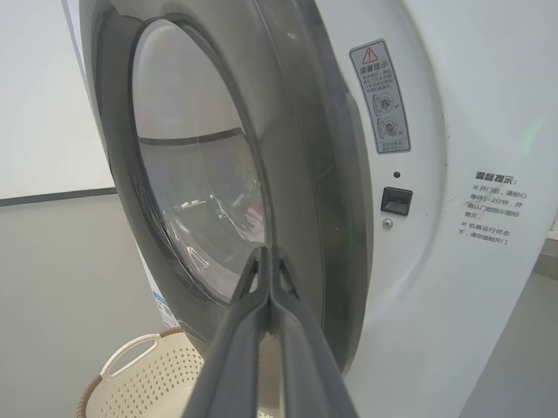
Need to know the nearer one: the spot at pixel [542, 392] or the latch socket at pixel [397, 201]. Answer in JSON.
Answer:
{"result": "latch socket at pixel [397, 201]"}
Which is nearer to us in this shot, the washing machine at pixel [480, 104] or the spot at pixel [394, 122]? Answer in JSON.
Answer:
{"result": "washing machine at pixel [480, 104]"}
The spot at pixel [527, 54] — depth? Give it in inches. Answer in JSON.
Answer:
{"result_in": 5.4}
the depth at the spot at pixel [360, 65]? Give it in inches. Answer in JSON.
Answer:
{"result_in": 7.7}
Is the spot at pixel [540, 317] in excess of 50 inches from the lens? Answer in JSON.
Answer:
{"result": false}
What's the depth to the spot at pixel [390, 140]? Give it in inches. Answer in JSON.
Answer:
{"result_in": 8.1}
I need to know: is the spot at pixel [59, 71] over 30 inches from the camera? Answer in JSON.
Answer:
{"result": true}
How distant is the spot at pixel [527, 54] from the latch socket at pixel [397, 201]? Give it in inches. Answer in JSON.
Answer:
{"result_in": 4.4}
